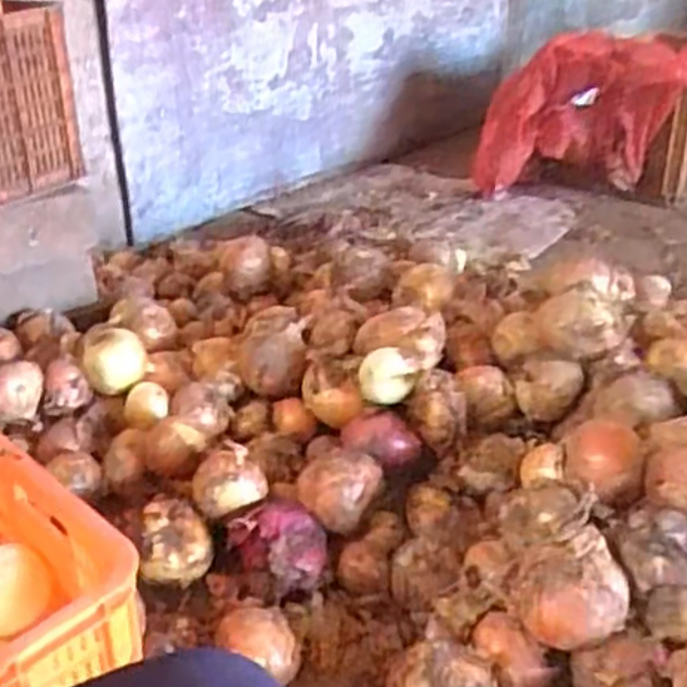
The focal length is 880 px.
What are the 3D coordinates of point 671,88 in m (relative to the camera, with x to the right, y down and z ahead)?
(0.779, -0.615, 2.185)

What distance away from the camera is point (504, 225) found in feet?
7.176

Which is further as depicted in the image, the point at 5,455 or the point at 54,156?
the point at 54,156

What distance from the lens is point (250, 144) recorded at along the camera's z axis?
218.8cm

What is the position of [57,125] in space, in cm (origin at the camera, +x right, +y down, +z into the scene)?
(-48.7, -37.1, 142.8)

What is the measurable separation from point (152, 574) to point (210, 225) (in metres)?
1.216

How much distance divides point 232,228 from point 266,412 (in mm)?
921

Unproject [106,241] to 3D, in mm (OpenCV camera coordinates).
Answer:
(-555, -238, 1991)

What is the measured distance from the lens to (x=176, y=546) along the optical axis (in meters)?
1.114

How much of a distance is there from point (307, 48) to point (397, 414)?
1.238 meters

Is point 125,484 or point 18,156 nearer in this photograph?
point 125,484

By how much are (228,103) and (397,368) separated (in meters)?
1.105

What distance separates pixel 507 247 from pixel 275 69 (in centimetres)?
70.4

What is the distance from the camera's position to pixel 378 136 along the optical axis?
2342 mm

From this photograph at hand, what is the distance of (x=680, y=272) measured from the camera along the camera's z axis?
2003 millimetres

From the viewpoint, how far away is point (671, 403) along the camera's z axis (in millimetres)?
1173

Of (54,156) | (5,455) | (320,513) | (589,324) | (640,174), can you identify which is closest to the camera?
(5,455)

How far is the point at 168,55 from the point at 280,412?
1003 millimetres

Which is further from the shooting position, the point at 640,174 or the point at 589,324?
the point at 640,174

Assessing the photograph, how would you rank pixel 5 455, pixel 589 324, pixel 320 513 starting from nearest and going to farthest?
pixel 5 455, pixel 320 513, pixel 589 324

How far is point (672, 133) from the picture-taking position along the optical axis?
7.232 ft

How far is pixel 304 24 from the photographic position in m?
2.074

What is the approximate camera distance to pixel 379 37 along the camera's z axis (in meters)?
2.379
